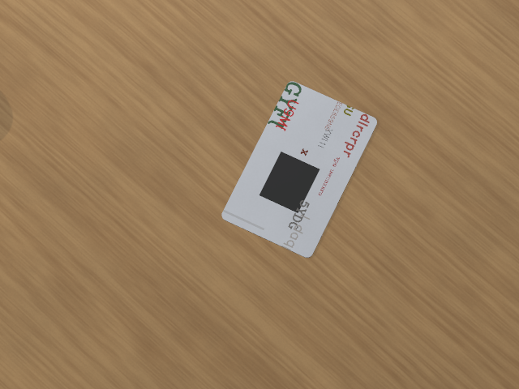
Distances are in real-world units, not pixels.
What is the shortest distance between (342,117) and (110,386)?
192mm

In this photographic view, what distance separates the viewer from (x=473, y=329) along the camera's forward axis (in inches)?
46.97

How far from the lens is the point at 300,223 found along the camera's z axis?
121.3 centimetres

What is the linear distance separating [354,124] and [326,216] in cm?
5.4

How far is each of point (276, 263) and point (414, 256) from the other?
7.4 centimetres

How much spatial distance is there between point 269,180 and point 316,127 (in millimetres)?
39

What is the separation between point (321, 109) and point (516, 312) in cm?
15.3

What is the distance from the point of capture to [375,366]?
46.90 inches

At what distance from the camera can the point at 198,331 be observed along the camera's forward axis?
120.2 centimetres

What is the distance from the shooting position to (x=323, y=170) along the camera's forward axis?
4.000ft

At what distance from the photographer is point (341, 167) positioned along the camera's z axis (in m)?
1.219

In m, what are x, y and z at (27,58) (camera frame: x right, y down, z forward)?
(-0.128, -0.075, 1.247)

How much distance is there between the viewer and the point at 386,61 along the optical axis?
1.233 metres

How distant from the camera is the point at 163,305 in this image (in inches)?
47.52

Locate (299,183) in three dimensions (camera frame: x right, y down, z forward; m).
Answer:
(0.022, -0.006, 1.218)

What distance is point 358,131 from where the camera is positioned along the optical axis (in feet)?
4.014

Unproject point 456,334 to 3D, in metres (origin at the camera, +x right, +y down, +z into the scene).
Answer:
(0.104, 0.074, 1.193)

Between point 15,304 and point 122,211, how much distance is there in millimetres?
76
